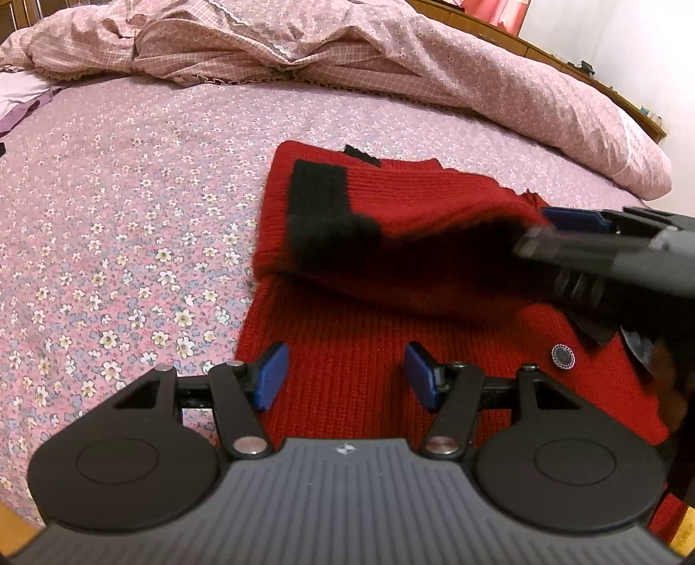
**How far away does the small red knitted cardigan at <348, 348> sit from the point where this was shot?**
15.8 cm

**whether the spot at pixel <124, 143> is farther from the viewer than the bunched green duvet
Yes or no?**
No bunched green duvet in view, so I can't say.

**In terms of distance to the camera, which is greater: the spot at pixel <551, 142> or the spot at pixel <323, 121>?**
The spot at pixel <551, 142>

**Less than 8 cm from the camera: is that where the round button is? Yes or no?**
No

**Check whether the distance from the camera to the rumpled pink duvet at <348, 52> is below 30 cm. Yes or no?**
No

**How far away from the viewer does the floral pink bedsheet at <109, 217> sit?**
20.3 cm

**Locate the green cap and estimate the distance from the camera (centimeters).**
I don't see any green cap in this image.

